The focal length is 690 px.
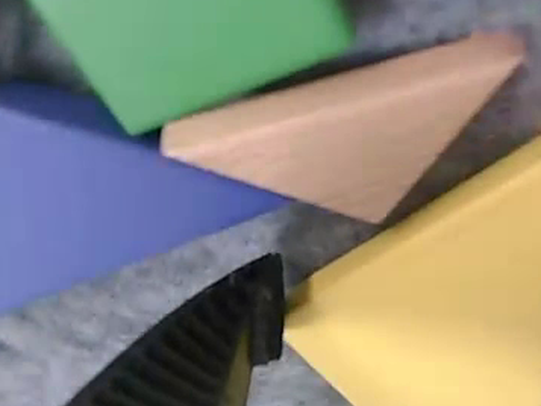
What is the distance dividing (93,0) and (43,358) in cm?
8.6

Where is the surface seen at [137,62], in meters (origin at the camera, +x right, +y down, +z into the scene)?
(-0.019, -0.020, 0.098)

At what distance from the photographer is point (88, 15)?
9.5 cm

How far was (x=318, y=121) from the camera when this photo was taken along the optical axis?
96 millimetres

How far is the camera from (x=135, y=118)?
10.4 centimetres

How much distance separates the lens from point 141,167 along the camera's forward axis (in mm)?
107

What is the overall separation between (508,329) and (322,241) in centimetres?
3.4

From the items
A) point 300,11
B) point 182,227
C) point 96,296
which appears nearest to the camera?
point 300,11

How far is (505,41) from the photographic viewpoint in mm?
93

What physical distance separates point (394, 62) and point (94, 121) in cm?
4.7

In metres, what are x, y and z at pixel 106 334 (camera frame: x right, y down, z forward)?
(-0.033, 0.026, 0.144)

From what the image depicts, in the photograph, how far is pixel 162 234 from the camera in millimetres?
114

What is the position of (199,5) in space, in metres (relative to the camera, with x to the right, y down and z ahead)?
(-0.009, -0.026, 0.091)

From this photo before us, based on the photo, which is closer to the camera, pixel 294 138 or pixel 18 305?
pixel 294 138

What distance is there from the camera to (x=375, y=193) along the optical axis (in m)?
0.106

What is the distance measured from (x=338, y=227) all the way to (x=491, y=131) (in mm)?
31

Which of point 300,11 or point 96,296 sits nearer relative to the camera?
point 300,11

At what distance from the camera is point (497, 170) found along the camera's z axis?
101 millimetres

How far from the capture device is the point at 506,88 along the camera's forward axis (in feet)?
0.322

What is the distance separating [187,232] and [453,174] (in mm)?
44

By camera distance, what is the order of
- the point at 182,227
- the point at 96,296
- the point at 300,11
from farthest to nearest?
the point at 96,296, the point at 182,227, the point at 300,11
